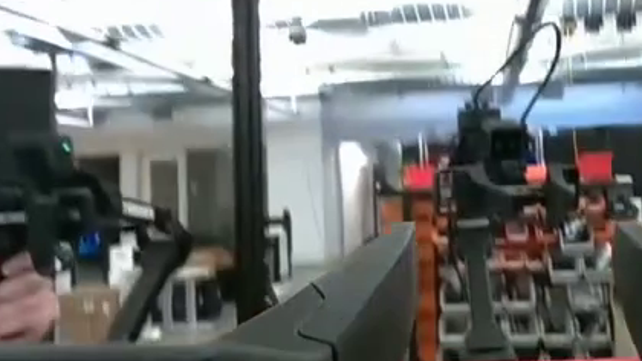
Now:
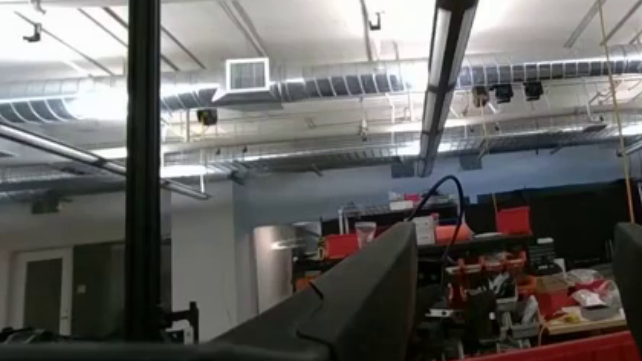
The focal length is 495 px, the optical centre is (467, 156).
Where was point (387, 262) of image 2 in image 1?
on the gripper
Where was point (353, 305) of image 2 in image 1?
on the gripper
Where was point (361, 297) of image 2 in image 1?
on the gripper
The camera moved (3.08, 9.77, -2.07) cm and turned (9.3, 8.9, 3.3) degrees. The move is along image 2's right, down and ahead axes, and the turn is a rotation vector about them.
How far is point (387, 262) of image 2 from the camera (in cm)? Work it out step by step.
Same point in image 1: it moves with the camera, so can't triangulate
Estimated depth ~ 8.2 cm
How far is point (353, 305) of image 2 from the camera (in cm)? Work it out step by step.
Same point in image 1: it moves with the camera, so can't triangulate
Estimated depth ~ 6.7 cm
